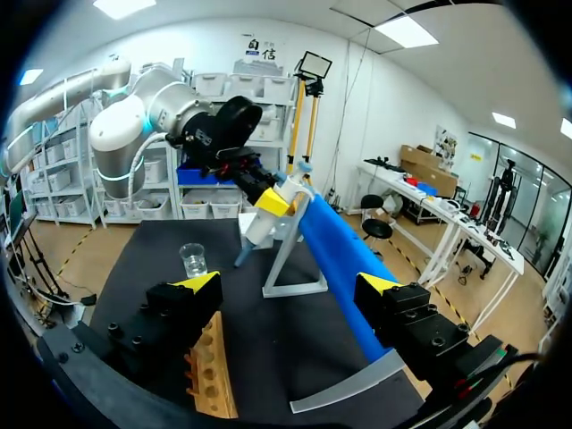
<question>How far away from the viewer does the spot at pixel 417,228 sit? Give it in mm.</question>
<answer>Roughly 2510 millimeters from the viewpoint.</answer>
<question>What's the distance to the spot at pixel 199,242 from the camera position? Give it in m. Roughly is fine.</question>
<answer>It's roughly 0.57 meters from the lens.</answer>
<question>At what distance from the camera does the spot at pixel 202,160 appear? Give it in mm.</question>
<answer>That's 227 millimeters.</answer>
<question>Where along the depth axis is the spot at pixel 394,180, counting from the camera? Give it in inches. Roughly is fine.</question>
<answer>It's about 72 inches away.</answer>
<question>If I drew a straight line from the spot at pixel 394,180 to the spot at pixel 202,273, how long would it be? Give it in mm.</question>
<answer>roughly 2031 millimeters</answer>
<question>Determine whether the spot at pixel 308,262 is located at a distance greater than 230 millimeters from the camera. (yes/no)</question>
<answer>Yes.</answer>
